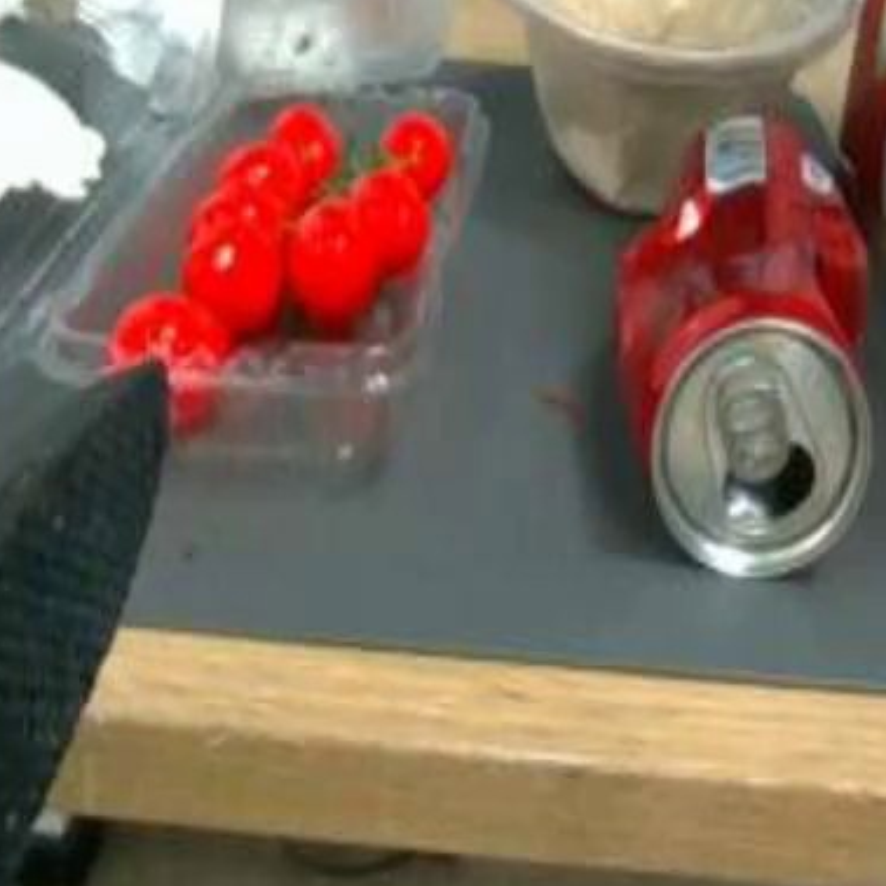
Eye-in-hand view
Jaw opening for the can @ (x=744, y=284)? I need it in centimetres. 6.4
How long is it, the can @ (x=744, y=284)? I need it in centimetres. 13.2
